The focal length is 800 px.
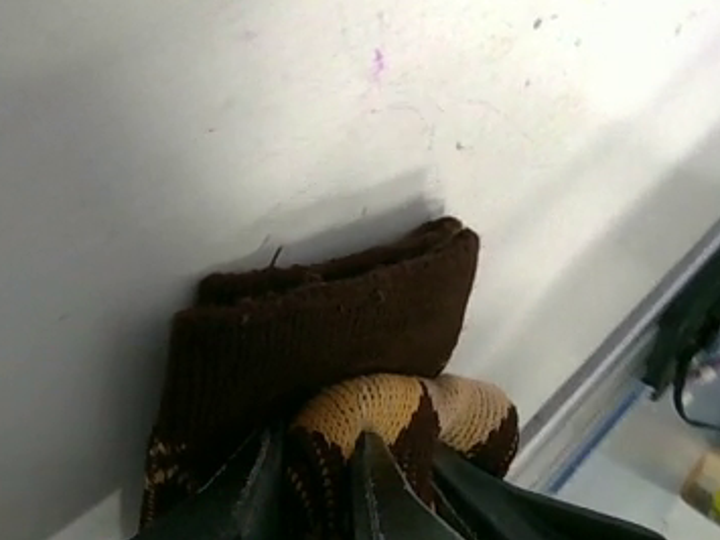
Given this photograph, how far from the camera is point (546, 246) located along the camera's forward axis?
237 mm

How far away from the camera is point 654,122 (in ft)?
0.84

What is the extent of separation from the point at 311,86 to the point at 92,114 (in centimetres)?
4.0

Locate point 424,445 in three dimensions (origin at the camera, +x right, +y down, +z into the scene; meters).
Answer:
(0.013, 0.034, 0.153)

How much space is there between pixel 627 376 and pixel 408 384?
0.26m

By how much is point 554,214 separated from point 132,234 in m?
0.15

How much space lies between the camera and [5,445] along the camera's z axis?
114 mm

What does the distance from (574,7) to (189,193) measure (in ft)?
0.35

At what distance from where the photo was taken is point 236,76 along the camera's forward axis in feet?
0.39

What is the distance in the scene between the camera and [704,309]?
394 mm

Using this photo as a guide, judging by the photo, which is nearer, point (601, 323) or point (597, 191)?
point (597, 191)

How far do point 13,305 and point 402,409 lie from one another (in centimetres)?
7.3

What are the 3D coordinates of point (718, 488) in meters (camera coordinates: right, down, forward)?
(0.367, 0.222, 0.791)

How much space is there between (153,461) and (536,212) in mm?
129

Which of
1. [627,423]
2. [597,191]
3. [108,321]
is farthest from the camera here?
[627,423]

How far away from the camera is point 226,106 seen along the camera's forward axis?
11.9 cm

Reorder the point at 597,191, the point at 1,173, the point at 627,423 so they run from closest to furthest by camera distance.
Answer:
the point at 1,173
the point at 597,191
the point at 627,423

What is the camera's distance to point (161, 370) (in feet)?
0.44

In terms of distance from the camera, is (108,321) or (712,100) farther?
(712,100)

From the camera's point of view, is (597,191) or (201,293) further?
(597,191)

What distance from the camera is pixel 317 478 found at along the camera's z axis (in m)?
0.13

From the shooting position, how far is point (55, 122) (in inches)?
3.89

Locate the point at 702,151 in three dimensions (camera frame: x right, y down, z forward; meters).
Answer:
(0.131, -0.045, 0.309)
